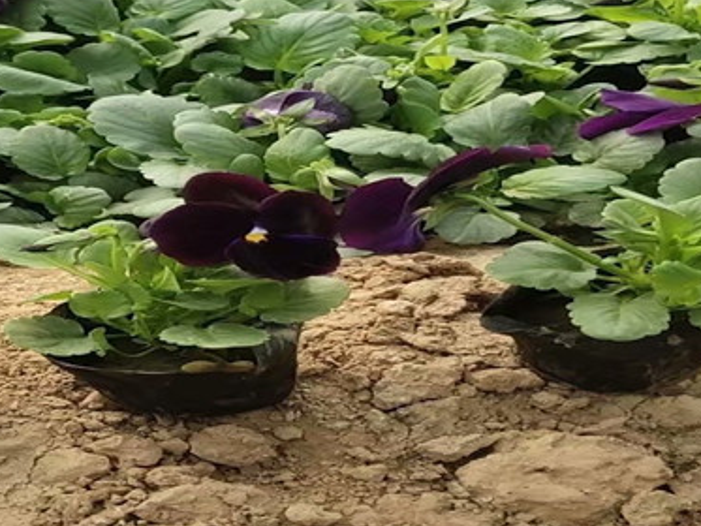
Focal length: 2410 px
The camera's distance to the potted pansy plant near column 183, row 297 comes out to seventy-nine centimetres.
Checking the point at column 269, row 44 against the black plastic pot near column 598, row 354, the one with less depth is the black plastic pot near column 598, row 354.
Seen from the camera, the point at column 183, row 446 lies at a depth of seventy-eight centimetres.
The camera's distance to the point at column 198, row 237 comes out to seventy-eight centimetres.
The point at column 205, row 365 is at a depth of seventy-eight centimetres.
